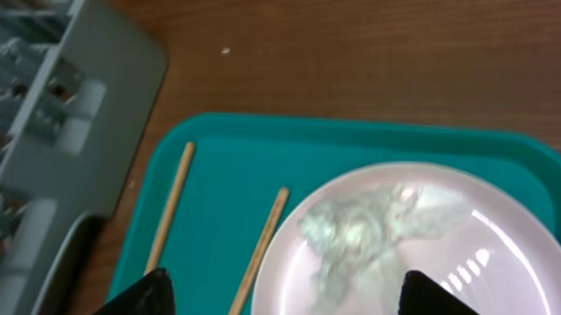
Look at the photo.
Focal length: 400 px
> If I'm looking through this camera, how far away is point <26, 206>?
273 mm.
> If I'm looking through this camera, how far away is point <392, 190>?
261 mm.
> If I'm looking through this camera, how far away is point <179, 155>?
333 mm.
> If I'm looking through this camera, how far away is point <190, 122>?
326 mm.
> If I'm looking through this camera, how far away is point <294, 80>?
332 mm.
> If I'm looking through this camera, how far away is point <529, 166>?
250 mm.
